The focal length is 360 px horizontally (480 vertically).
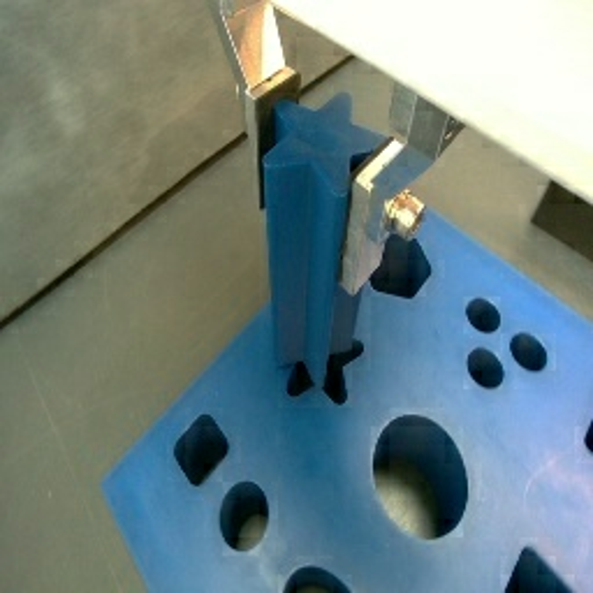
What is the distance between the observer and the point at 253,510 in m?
0.19

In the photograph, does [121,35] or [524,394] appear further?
[121,35]

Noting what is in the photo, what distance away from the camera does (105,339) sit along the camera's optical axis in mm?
272

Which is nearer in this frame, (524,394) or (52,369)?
(524,394)

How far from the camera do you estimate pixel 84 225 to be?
30.6 cm

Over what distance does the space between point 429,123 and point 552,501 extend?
0.14m

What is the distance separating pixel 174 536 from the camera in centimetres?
16.2

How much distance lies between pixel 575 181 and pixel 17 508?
11.32 inches

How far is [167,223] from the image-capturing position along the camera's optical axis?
32.7 centimetres

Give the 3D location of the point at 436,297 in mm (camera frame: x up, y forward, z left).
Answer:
(1, 214, -87)

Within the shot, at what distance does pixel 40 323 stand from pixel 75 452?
98 millimetres

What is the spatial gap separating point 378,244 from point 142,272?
236 millimetres

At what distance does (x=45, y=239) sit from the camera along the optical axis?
29.2cm

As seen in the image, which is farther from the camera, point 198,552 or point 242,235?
point 242,235

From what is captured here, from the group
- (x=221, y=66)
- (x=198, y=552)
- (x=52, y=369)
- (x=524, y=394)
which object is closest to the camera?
(x=198, y=552)

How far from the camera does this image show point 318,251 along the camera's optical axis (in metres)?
0.13

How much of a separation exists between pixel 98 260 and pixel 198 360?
0.414 feet

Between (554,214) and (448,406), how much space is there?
0.19 meters

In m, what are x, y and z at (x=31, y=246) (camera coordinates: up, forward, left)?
(0.032, 0.287, 0.206)

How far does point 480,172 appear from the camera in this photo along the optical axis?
0.34m

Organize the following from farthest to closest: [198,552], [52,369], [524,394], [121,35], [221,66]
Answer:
[221,66], [121,35], [52,369], [524,394], [198,552]

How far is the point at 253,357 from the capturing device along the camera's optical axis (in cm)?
20.2

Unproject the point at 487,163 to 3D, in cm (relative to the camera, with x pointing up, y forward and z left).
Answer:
(9.7, 34.2, -18.8)
